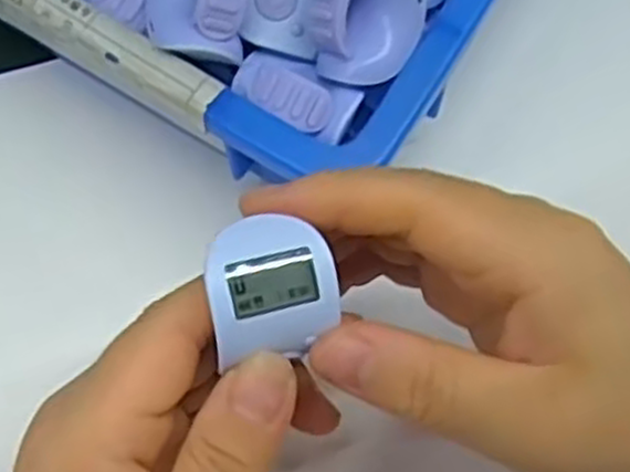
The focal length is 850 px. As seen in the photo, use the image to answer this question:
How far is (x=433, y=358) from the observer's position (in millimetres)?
199

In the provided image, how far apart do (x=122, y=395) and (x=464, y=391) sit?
0.080 meters

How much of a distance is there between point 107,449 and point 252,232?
0.060 meters

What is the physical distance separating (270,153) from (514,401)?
10.5 centimetres

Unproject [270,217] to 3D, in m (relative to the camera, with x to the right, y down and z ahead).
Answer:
(-0.011, -0.004, 0.200)

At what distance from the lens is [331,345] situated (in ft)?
0.656

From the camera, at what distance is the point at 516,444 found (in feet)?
0.658

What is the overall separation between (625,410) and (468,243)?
56 millimetres

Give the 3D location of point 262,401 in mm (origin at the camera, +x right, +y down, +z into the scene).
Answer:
(-12, 39, 197)

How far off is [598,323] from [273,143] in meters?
0.108

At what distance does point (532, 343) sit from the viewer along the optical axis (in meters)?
0.207

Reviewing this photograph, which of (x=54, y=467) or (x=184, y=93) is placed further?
(x=184, y=93)

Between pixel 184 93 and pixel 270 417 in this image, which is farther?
pixel 184 93

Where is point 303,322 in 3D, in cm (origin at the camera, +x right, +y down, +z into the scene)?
(-0.3, 2.1, 20.0)

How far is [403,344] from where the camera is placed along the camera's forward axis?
200 millimetres

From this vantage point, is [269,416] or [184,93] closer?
[269,416]

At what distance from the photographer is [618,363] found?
20.3 cm

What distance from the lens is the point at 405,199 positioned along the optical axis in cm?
20.1

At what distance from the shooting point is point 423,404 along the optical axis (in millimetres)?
197

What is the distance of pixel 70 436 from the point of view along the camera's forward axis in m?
0.191

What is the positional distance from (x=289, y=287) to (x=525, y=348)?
60mm
